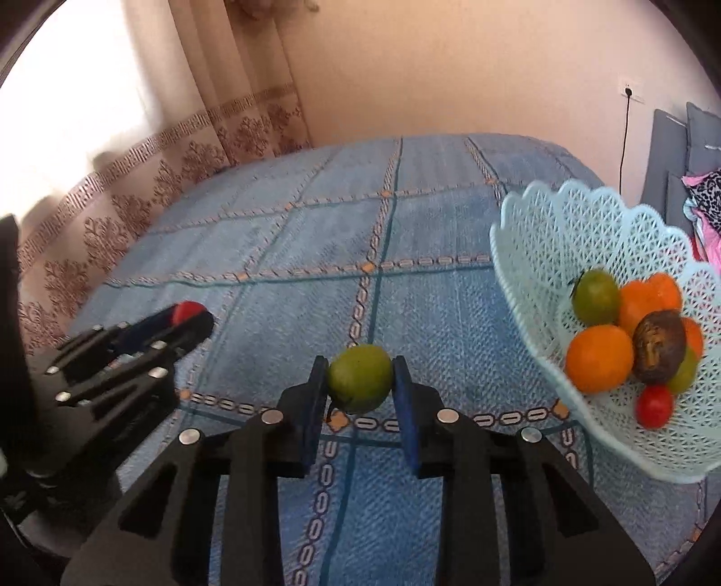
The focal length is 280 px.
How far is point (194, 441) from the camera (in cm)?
6.2
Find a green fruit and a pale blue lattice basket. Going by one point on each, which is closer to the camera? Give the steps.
Green fruit: pixel (361, 375), depth ≈ 10.6 cm
Pale blue lattice basket: pixel (549, 236), depth ≈ 15.9 cm
Compare the depths: 10.6 < 15.9
Answer: green fruit
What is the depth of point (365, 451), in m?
0.127
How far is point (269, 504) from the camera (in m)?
0.048
